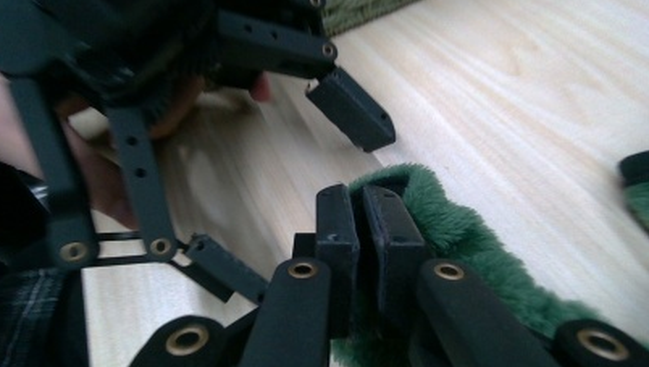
fleece visible? Return a boolean.
=> true
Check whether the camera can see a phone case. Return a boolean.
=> false
